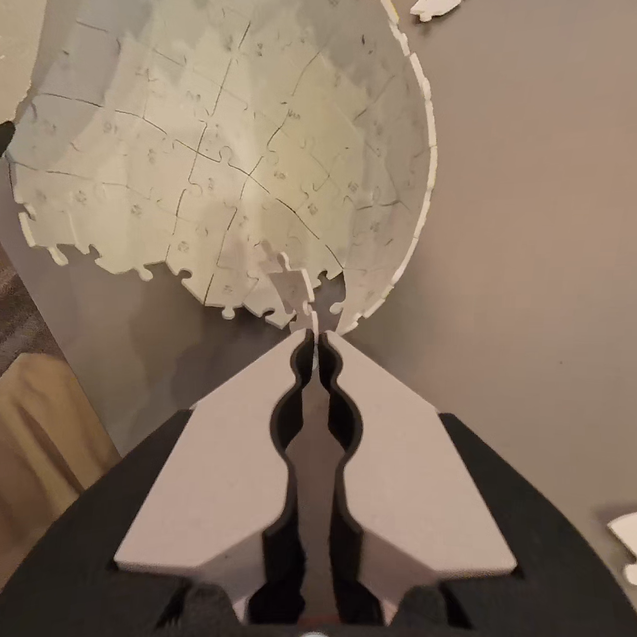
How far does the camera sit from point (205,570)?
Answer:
5.8 cm
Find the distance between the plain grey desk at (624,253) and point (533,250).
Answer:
3.0 cm
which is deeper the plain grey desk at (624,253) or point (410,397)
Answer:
The plain grey desk at (624,253)
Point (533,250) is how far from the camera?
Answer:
16.9 cm
